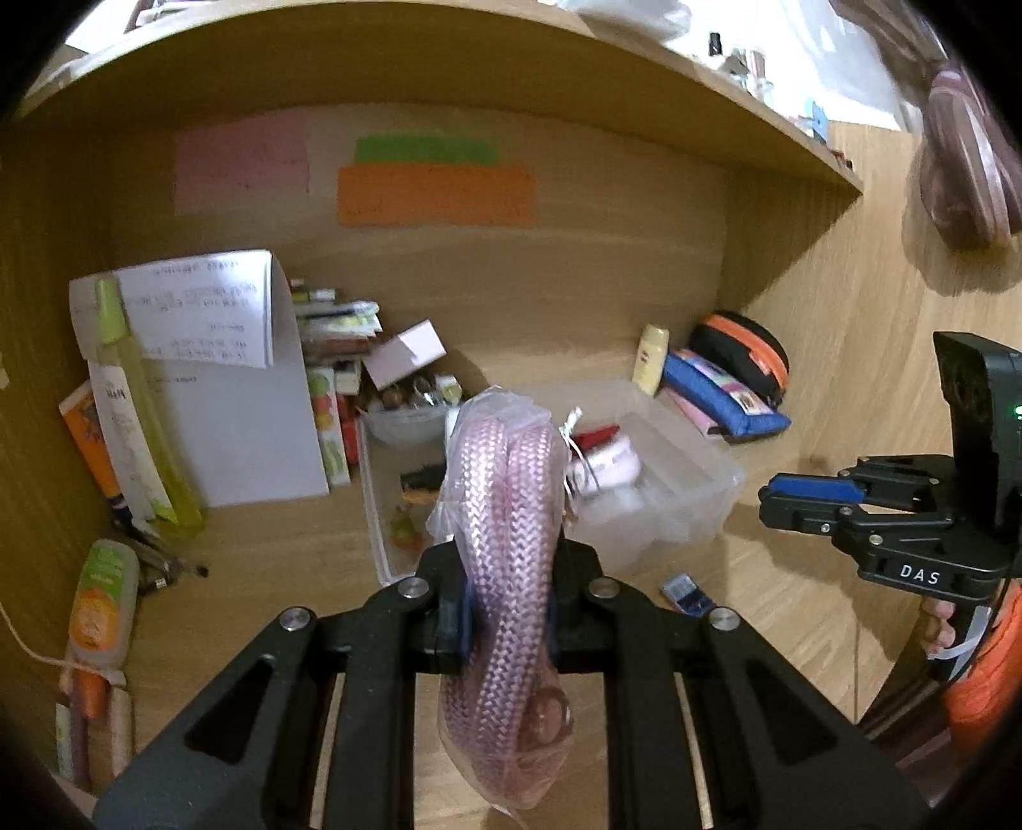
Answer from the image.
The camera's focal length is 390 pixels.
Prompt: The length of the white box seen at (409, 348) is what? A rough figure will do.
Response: Around 71 mm

